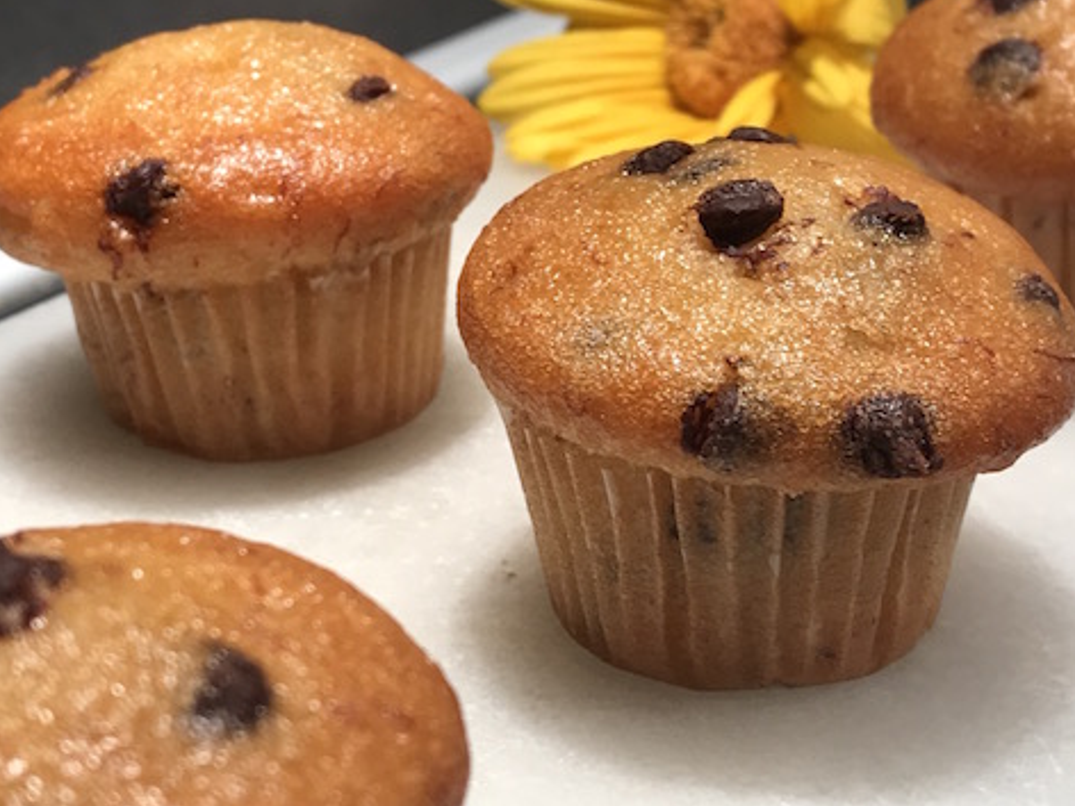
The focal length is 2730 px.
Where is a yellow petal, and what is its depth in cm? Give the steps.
Location: (595, 130)
Edges: (504, 140), (704, 124)
Size in the image = sqrt((704 - 504)^2 + (140 - 124)^2) = 201 px
True size ≈ 3.0 cm
Distance from the camera = focal length * true size / size in the image = 2730 * 3.0 / 201 = 40.7 cm
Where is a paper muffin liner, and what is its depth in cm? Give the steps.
Location: (732, 565)
Edges: (536, 538), (941, 593)
Size in the image = sqrt((941 - 536)^2 + (593 - 538)^2) = 409 px
True size ≈ 4.6 cm
Distance from the camera = focal length * true size / size in the image = 2730 * 4.6 / 409 = 30.7 cm
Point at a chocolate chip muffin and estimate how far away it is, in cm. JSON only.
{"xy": [759, 399], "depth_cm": 28.4}
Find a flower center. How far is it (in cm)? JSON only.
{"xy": [725, 30], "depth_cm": 40.7}
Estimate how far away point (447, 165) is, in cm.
34.0
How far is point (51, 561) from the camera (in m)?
0.26
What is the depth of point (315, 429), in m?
0.35
